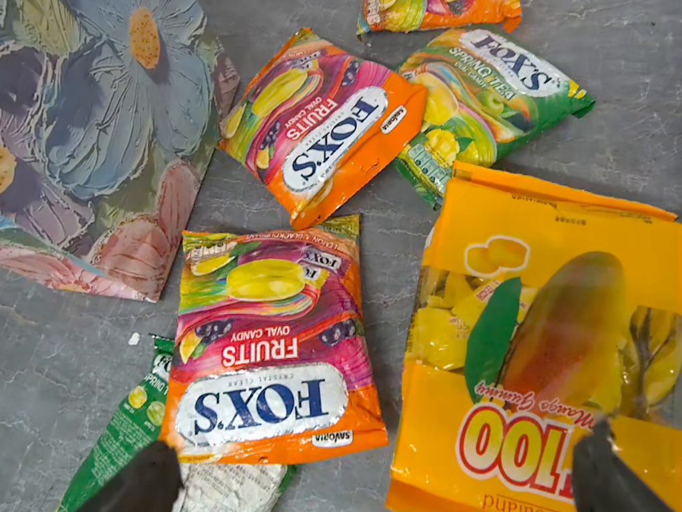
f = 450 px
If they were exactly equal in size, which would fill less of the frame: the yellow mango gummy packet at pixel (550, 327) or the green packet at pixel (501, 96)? the green packet
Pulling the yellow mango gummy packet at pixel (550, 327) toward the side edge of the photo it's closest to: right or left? right
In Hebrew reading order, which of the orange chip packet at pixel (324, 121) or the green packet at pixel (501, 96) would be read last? the orange chip packet
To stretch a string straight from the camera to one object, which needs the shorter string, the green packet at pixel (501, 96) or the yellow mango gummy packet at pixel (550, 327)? the yellow mango gummy packet
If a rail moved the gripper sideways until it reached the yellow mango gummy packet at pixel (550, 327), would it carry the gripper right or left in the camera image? right
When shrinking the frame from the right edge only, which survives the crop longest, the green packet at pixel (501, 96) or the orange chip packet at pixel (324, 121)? the orange chip packet
